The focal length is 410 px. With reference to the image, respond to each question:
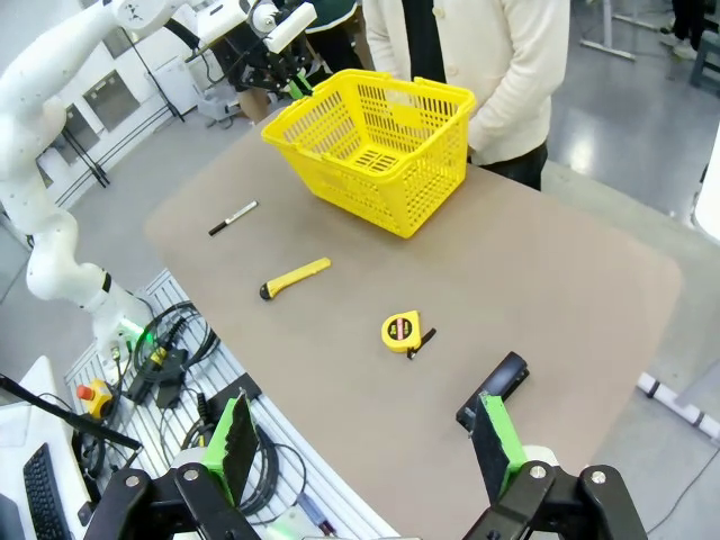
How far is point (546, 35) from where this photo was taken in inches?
22.78

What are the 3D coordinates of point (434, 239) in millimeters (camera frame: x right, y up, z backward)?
(132, 74, -717)

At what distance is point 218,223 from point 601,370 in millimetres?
856

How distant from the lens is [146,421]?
0.846 m

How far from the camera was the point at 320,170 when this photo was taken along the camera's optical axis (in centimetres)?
71.1

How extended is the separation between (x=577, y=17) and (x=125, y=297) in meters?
4.213

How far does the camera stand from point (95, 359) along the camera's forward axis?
101.9cm

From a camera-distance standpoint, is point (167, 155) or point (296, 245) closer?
point (296, 245)

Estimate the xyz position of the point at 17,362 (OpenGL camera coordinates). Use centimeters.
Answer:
(-279.1, -66.8, -243.0)

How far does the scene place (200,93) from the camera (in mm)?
3472

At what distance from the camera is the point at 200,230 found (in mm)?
951

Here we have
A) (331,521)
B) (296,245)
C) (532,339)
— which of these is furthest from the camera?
(296,245)

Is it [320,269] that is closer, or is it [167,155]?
[320,269]

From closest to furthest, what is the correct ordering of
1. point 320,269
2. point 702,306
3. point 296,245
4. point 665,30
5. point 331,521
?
1. point 331,521
2. point 320,269
3. point 296,245
4. point 702,306
5. point 665,30

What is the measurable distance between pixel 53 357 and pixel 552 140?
140.50 inches

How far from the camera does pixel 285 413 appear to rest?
23.94 inches

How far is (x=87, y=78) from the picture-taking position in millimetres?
3027

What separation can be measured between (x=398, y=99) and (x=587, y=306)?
0.526m

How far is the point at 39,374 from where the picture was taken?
0.957 metres

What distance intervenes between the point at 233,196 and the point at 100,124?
3663mm

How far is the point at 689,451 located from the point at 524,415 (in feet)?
3.835

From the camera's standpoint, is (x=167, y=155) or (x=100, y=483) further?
(x=167, y=155)

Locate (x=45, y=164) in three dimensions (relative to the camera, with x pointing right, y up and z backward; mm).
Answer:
(-3212, 1183, -3164)
